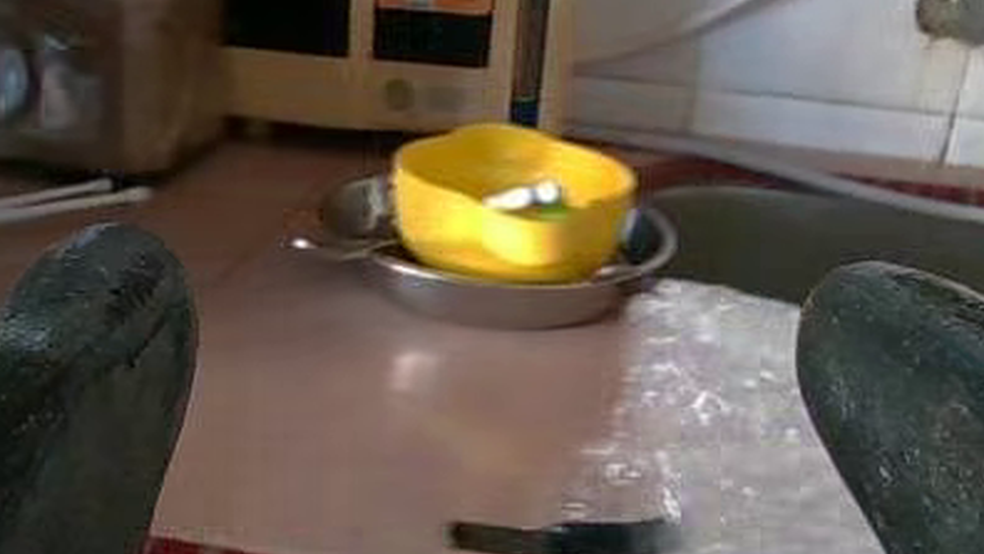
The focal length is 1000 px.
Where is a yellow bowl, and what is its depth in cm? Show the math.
Location: (545, 249)
Edges: (394, 181), (620, 226)
Size in pixels = sqrt((620 - 394)^2 + (226 - 181)^2) = 230 px
Actual size: about 10.0 cm
Distance = focal length * actual size / size in pixels = 1000 * 10.0 / 230 = 43.5 cm
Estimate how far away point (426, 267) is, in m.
0.435
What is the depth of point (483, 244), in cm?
40.8
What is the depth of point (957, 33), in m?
0.706
